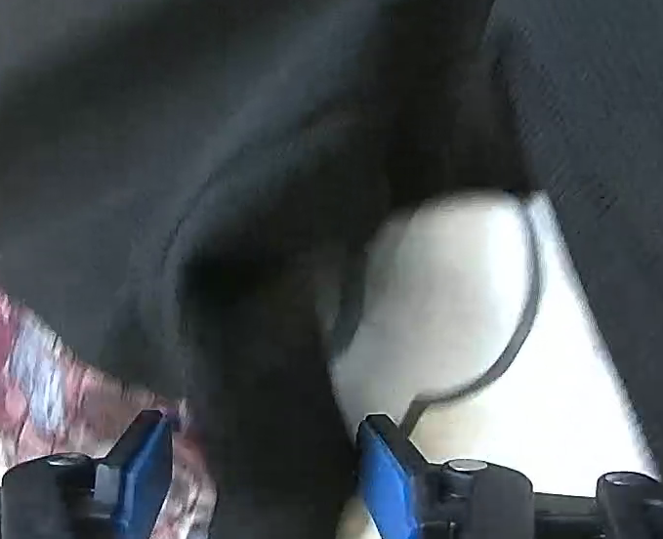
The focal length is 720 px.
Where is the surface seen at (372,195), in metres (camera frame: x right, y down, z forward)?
(0.009, -0.017, 0.165)

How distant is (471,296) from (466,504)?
80 millimetres

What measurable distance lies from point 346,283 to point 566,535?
9.6 centimetres

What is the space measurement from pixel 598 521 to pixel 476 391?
7.4 cm

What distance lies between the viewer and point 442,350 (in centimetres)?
16.3

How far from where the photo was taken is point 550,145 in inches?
6.02

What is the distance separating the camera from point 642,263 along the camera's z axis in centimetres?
13.9

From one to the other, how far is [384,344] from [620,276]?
0.058 metres

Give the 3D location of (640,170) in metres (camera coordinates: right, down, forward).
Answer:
(0.064, -0.020, 0.140)

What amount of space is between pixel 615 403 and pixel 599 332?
0.015 meters

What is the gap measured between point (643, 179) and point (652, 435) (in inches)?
2.04

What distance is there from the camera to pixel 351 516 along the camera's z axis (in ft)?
0.548

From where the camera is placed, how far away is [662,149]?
13.8 centimetres

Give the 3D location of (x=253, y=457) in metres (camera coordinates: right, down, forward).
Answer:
(-0.016, 0.041, 0.152)

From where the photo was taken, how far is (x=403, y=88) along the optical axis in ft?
0.537

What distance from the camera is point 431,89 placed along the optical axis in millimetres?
166

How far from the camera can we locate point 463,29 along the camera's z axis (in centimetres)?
16.7

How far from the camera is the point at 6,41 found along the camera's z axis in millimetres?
266
